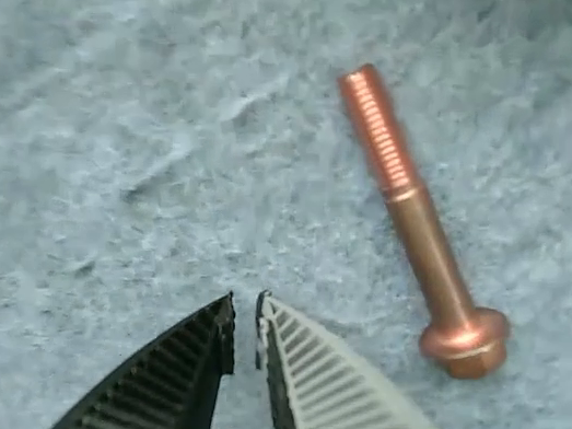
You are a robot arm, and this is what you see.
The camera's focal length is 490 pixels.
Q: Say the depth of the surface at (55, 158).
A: 12.7 cm
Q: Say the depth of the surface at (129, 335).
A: 14.1 cm
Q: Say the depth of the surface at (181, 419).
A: 8.6 cm
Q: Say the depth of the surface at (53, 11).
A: 11.7 cm
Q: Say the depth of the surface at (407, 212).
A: 11.5 cm
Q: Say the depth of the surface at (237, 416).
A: 14.5 cm
